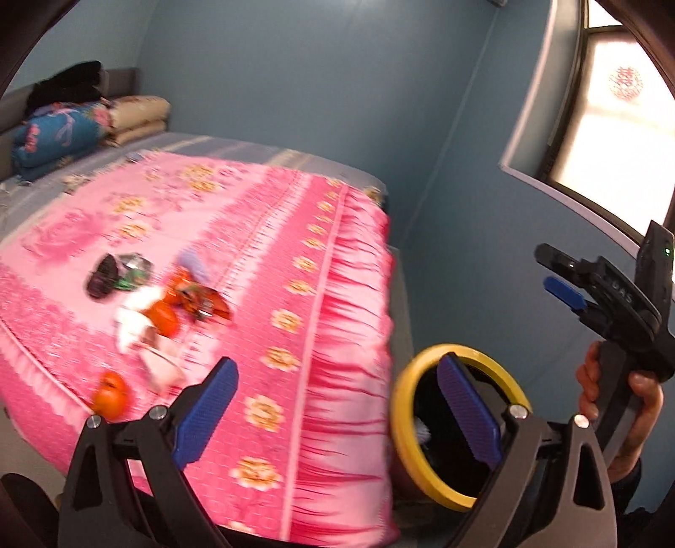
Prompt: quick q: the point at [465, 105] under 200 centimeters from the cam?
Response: Yes.

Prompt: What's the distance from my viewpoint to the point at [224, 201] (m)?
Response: Close to 0.683 meters.

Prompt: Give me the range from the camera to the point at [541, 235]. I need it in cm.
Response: Looks like 51.7 centimeters.

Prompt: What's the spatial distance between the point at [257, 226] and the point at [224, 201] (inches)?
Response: That's roughly 6.8 inches.

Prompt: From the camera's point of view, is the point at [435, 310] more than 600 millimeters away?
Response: Yes.

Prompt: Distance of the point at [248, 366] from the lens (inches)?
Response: Around 13.4 inches.

